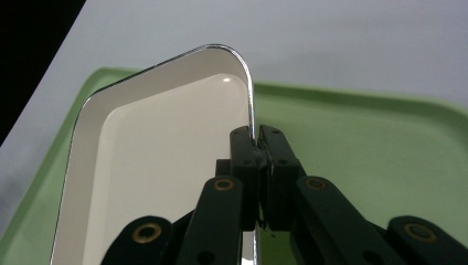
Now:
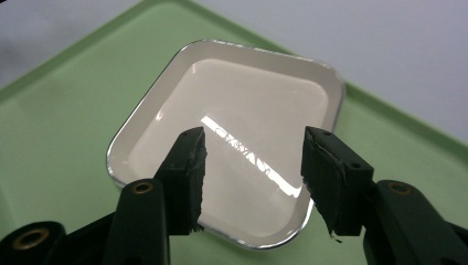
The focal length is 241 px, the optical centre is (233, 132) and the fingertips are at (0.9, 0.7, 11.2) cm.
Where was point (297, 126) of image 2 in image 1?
[224, 136]
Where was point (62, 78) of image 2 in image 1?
[45, 196]
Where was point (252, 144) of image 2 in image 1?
[192, 189]
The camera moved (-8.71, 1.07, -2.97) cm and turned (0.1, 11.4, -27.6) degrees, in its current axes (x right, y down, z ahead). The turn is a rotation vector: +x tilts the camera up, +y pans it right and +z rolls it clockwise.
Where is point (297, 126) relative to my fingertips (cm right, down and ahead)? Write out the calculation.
In image 1: (224, 136)
Lens distortion: small
Corrected for the turn = (224, 136) rotated by (-0.1, -11.4, 27.6) degrees = (176, 120)
Parallax in x = 176 − 297 = -121 px
Pixels from centre = 176 − 233 = -57 px
Depth = (focal length × move right − pixels from centre × move ahead) ÷ parallax = (241 × (-8.71) − (-57) × (-2.97)) ÷ (-121) = (-2099.11 − 169.29) ÷ (-121) = -2268.4 ÷ (-121) = 18.7 cm
Right of the camera = (x − centre x) × depth ÷ focal length = (297 − 233) × 18.7 ÷ 241 = 5.0 cm
Down from the camera = (y − centre y) × depth ÷ focal length = (126 − 132) × 18.7 ÷ 241 = -0.5 cm
Offset = (right, down, depth) − fingertips = (5.0, -0.5, 18.7) − (0.9, 0.7, 11.2) = (4.1, -1.2, 7.5) cm
Would the fingertips close on that exact spot? no
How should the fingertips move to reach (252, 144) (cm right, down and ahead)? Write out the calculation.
In image 1: (192, 189)
Lens distortion: small
Corrected for the turn = (192, 189) rotated by (-0.1, -11.4, 27.6) degrees = (118, 154)
Parallax in x = 118 − 252 = -134 px
Pixels from centre = 118 − 233 = -115 px
Depth = (focal length × move right − pixels from centre × move ahead) ÷ parallax = (241 × (-8.71) − (-115) × (-2.97)) ÷ (-134) = (-2099.11 − 341.55) ÷ (-134) = -2440.66 ÷ (-134) = 18.2 cm
Right of the camera = (x − centre x) × depth ÷ focal length = (252 − 233) × 18.2 ÷ 241 = 1.4 cm
Down from the camera = (y − centre y) × depth ÷ focal length = (144 − 132) × 18.2 ÷ 241 = 0.9 cm
Offset = (right, down, depth) − fingertips = (1.4, 0.9, 18.2) − (0.9, 0.7, 11.2) = (0.5, 0.2, 7.0) cm
Would the fingertips close on that exact spot? no
